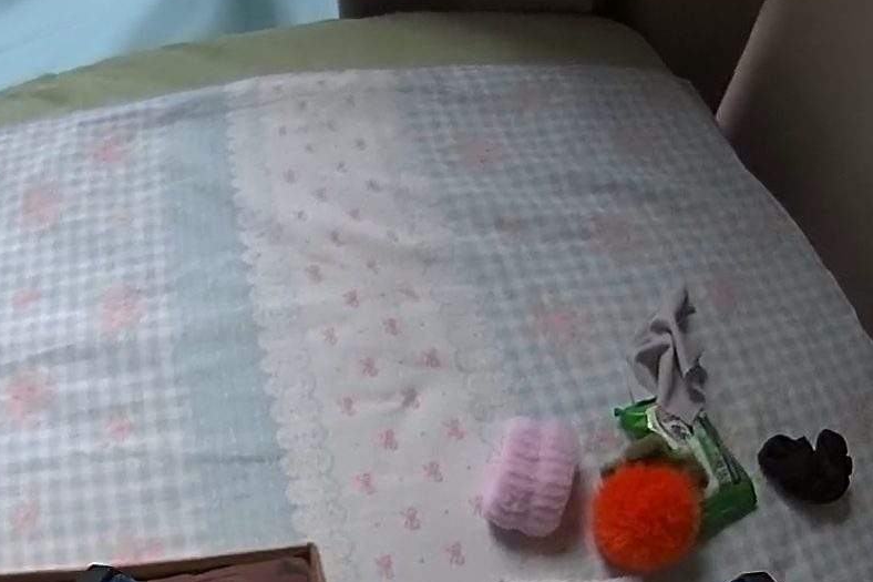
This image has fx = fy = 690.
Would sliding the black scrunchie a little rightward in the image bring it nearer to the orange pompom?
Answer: no
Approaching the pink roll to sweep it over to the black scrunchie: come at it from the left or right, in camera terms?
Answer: left
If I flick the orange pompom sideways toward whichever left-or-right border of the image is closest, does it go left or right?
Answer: right
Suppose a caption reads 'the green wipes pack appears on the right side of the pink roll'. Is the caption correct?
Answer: yes
